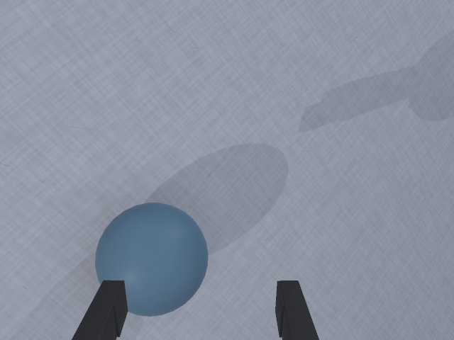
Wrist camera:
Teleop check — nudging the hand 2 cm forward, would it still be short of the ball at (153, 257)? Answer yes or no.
yes
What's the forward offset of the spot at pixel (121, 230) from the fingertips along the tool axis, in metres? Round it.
about 0.06 m
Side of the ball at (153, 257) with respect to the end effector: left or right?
left
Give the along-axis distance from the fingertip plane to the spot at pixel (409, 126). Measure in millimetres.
about 235 mm
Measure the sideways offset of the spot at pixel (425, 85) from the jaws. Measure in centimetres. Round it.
21 cm to the right
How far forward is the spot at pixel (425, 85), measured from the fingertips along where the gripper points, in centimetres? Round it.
about 26 cm
